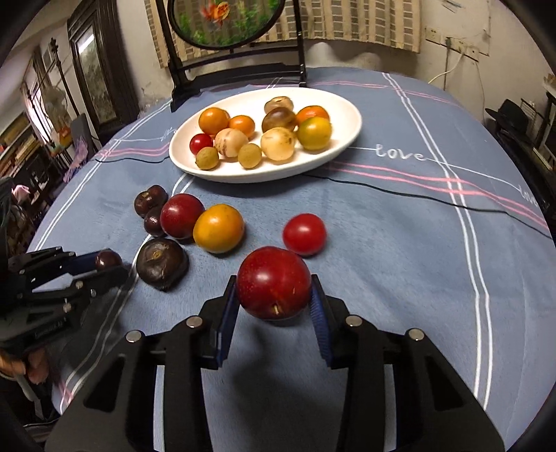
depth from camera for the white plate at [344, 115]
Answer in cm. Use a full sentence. The white plate at [344, 115] appears at a camera distance of 25.1 cm.
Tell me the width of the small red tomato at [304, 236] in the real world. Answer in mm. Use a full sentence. Edge to edge, the small red tomato at [304, 236] spans 31 mm.
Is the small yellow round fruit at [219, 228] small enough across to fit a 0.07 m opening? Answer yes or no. yes
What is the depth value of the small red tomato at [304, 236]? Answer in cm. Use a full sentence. The range from the camera to the small red tomato at [304, 236] is 14.6 cm.
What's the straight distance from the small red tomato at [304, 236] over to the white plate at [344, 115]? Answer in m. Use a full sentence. The straight-line distance between the small red tomato at [304, 236] and the white plate at [344, 115] is 0.203 m.
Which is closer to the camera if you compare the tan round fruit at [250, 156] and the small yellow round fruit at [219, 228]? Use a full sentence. When the tan round fruit at [250, 156] and the small yellow round fruit at [219, 228] are compared by distance to the camera, the closer is the small yellow round fruit.
